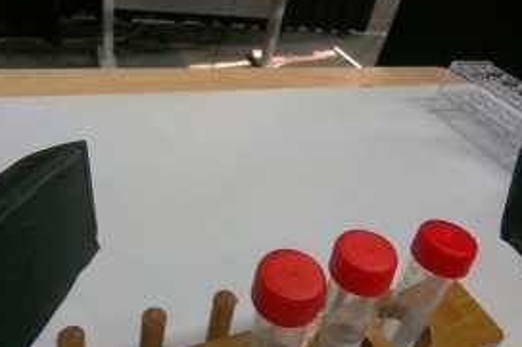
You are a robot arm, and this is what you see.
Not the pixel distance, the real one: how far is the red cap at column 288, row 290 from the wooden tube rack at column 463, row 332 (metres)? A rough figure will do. approximately 0.11 m
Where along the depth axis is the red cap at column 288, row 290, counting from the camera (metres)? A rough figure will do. approximately 0.11 m
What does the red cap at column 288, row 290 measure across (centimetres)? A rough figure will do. approximately 2 cm
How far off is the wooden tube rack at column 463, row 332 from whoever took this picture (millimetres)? approximately 174 mm
